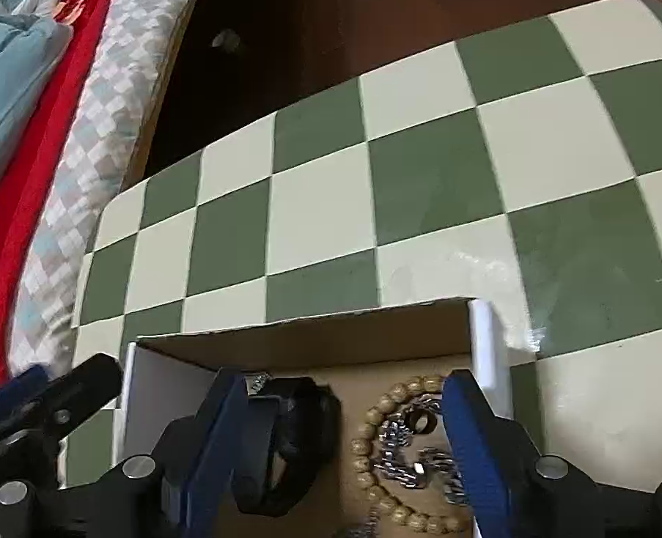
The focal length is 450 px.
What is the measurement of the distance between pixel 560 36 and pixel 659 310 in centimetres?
19.8

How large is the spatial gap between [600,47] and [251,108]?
41.24 inches

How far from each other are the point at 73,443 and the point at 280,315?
9.67 inches

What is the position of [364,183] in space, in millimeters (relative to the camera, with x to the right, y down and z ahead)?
(21, -54, 284)

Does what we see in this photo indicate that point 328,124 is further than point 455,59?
Yes

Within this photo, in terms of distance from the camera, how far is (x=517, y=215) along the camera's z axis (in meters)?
0.227

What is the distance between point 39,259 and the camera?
455 millimetres

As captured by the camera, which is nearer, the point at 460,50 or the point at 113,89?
the point at 460,50

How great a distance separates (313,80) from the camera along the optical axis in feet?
3.551

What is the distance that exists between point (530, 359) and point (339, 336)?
92mm

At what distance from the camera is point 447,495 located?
0.617ft

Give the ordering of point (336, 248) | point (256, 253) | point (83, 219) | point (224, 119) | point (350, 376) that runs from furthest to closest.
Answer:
point (224, 119), point (83, 219), point (256, 253), point (336, 248), point (350, 376)

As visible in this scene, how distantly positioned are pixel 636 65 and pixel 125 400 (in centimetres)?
36.1

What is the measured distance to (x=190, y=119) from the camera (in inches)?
50.93

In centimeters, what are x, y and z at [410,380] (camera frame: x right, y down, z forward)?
(3.9, 5.5, 21.7)

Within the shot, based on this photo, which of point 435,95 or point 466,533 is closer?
point 466,533

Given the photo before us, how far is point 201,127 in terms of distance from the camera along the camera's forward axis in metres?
1.247

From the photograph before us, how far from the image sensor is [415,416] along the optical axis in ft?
0.690

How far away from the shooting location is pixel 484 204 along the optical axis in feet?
0.784

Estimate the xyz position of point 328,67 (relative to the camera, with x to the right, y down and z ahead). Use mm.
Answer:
(-8, -515, 1077)

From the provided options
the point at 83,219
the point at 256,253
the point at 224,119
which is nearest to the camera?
the point at 256,253

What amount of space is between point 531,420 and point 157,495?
0.567 ft

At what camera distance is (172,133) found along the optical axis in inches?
51.87
